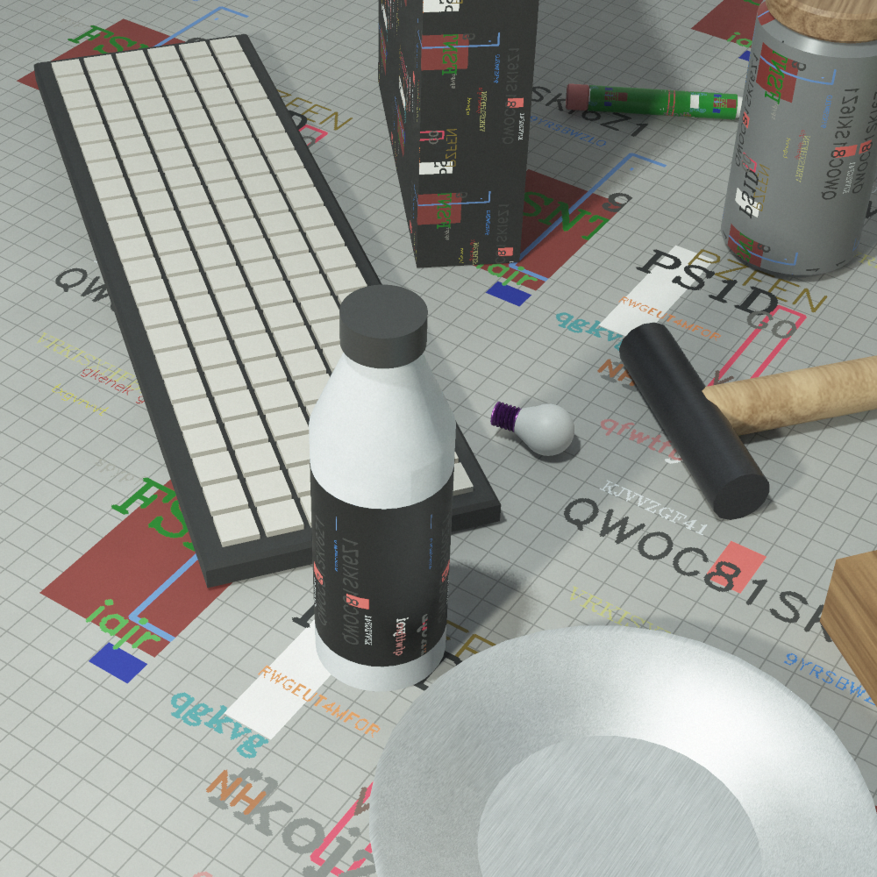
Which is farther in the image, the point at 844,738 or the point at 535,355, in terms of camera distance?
the point at 535,355

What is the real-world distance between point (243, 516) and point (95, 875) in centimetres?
17.1

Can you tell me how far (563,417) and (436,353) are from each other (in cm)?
9.3

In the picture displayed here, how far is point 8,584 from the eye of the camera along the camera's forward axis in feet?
2.284

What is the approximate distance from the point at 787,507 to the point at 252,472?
0.777 ft

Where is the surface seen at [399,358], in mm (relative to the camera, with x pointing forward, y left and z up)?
(563, 13, 27)

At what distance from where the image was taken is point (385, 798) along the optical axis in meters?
0.595

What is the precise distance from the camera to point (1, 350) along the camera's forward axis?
0.810 m

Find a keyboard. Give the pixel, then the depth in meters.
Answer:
[220, 283], 0.827 meters

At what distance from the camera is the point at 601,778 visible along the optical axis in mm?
626

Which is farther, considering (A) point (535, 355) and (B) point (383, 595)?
(A) point (535, 355)

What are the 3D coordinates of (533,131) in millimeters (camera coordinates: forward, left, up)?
(975, -55, 179)

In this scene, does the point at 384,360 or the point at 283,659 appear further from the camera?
the point at 283,659

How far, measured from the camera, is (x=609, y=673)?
65.0 cm

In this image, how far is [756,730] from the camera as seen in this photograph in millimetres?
632

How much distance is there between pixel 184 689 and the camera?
0.657m

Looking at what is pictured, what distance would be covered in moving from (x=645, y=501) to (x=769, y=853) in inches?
7.45

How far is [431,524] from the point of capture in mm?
608

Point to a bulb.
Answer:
(537, 426)
